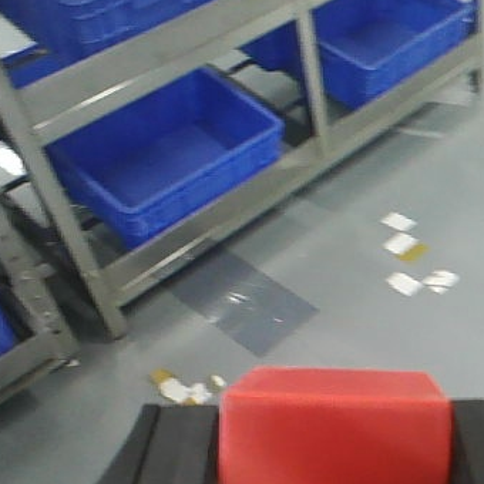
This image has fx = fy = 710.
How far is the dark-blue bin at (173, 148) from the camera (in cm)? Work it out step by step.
Physical size ~ 43.7 cm
Opposite edges: (81, 203), (253, 101)
Size in pixels = sqrt((253 - 81)**2 + (203 - 101)**2) = 200 px
Depth = focal length * physical size / size in pixels = 710 * 43.7 / 200 = 155.1 cm
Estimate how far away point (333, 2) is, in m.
1.903
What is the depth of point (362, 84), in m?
1.698
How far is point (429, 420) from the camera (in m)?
0.104
